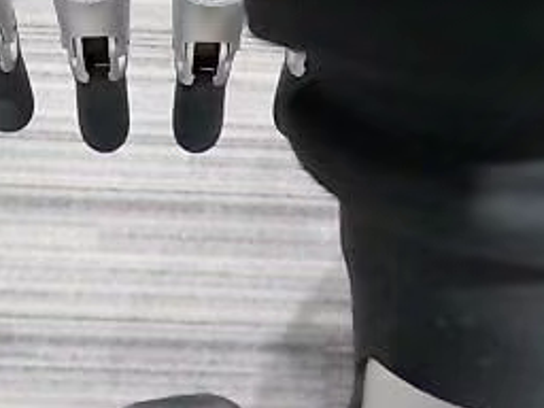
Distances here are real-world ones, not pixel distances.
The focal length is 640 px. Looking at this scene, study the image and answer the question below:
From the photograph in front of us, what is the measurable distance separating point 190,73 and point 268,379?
414mm

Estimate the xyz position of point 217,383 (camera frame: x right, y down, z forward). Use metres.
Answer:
(-0.046, 0.156, 0.546)

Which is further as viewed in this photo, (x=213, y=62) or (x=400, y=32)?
(x=213, y=62)

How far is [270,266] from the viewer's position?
59.1 cm

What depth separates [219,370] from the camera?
1.805 feet

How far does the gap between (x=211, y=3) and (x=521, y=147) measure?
0.121 meters

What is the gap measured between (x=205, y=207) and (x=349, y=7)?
21.58 inches

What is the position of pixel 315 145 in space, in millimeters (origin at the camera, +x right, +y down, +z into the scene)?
(4, -6, 67)

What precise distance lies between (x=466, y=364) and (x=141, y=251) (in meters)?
0.527

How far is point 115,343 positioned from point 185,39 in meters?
0.415

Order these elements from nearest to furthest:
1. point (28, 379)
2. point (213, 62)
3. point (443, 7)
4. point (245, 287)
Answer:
1. point (443, 7)
2. point (213, 62)
3. point (28, 379)
4. point (245, 287)

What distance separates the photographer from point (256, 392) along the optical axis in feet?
1.803

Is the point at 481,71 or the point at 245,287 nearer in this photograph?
the point at 481,71

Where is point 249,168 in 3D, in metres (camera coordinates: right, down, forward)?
(-0.023, -0.032, 0.621)

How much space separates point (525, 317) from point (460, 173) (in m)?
0.017

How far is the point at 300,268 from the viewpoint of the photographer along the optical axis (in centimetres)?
59.5

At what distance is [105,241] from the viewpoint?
573mm

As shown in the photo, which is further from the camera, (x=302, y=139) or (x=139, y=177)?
(x=139, y=177)

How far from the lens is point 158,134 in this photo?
618 mm

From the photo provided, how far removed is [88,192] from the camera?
0.587m

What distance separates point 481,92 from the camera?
0.054 meters

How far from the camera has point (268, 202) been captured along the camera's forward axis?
0.612 metres

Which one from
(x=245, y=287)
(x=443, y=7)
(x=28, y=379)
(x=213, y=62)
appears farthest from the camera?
(x=245, y=287)
